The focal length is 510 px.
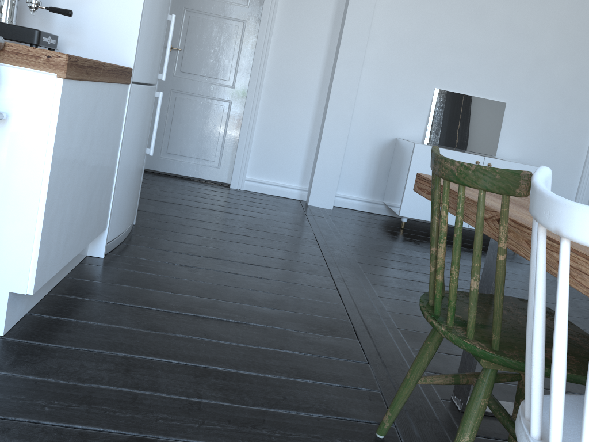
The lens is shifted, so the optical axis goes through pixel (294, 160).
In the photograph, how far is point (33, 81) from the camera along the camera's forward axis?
4.79 ft

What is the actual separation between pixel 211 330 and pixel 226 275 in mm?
572

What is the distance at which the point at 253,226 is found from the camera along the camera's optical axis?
11.2 feet

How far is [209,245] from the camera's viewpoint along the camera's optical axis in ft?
9.26

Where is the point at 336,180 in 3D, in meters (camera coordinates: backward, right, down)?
(-4.47, 0.37, 0.18)

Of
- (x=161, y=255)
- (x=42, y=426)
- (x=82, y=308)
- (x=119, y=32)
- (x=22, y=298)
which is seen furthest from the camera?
(x=161, y=255)

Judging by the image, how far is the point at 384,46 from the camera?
4.55m

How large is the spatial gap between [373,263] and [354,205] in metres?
1.63

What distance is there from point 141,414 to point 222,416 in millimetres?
213

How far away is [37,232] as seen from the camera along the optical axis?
4.99 ft

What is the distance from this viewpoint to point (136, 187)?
268 centimetres

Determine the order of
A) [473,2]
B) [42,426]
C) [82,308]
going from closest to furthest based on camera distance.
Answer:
[42,426]
[82,308]
[473,2]

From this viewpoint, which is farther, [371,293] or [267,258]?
[267,258]

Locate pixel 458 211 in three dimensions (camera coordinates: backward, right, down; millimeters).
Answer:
(-1096, 354, 110)

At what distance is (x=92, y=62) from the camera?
1.68 m

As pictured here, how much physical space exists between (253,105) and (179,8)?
1054 mm

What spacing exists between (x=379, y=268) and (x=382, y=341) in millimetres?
1016

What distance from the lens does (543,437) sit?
2.54 feet

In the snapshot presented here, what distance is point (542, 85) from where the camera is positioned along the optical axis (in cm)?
472

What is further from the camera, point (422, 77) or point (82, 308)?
point (422, 77)

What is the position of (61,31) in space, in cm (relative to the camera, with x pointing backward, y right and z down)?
(-219, -101, -56)

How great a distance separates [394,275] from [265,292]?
950mm

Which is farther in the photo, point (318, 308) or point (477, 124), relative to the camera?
point (477, 124)
